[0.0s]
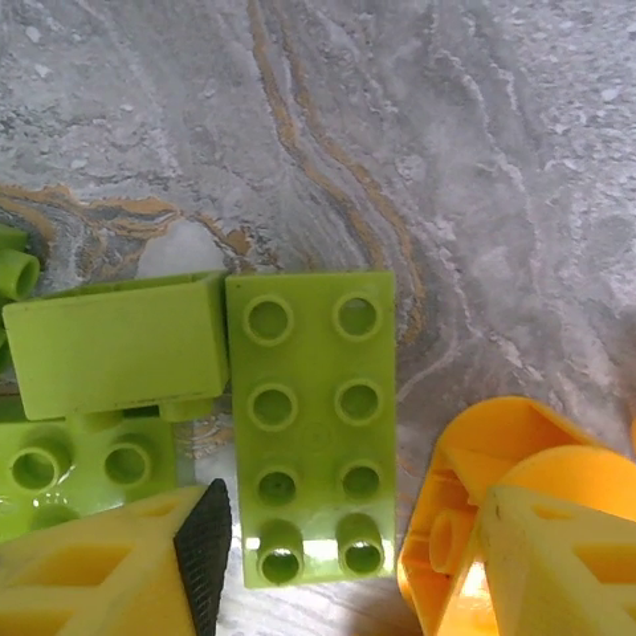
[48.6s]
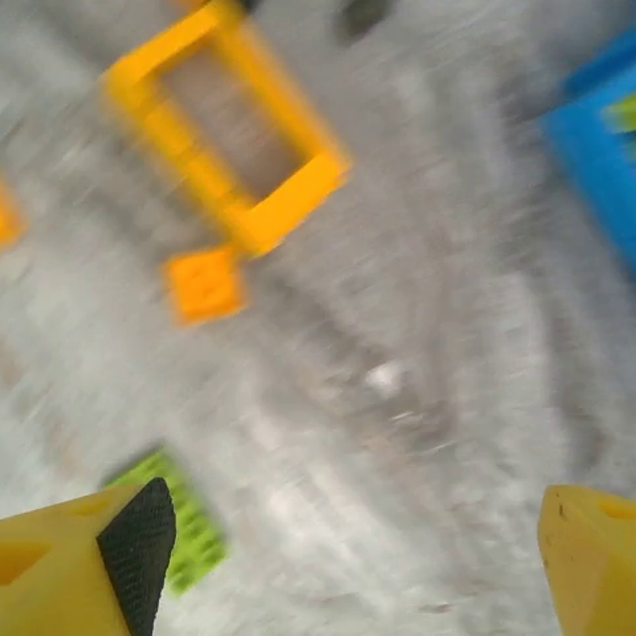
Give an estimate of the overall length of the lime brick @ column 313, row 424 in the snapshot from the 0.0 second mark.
63 millimetres
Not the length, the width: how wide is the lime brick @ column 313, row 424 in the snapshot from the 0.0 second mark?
31 millimetres
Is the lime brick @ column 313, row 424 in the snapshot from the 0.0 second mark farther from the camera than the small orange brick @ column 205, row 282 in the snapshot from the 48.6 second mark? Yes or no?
no
